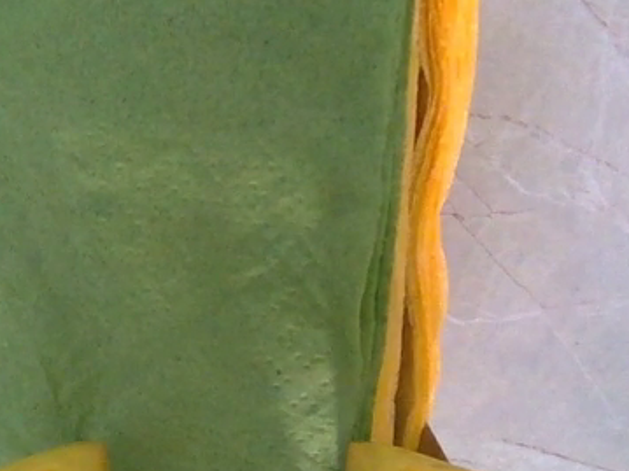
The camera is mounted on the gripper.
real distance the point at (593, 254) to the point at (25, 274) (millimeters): 103
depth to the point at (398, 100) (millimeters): 104
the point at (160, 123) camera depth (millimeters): 111
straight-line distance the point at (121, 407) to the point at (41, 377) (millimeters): 17
